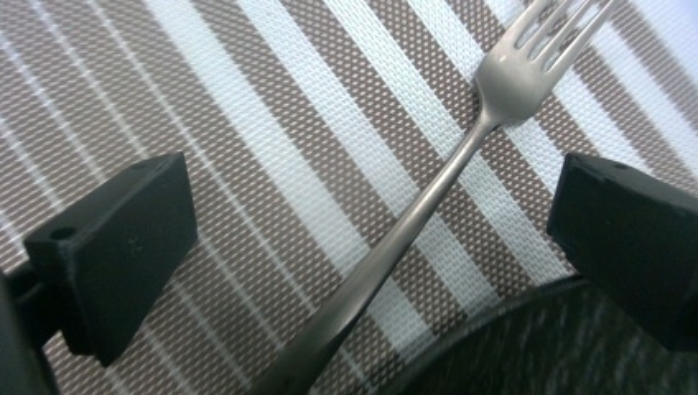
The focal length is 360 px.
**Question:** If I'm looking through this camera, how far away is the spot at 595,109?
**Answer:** Roughly 11.6 cm

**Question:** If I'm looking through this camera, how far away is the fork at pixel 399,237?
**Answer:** Roughly 10.2 cm

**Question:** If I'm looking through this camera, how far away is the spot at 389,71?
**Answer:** Roughly 11.0 cm

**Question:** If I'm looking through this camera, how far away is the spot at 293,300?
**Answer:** Roughly 9.9 cm

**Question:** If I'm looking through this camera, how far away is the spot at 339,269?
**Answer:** Roughly 10.1 cm

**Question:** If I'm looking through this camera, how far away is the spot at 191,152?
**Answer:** Roughly 10.1 cm

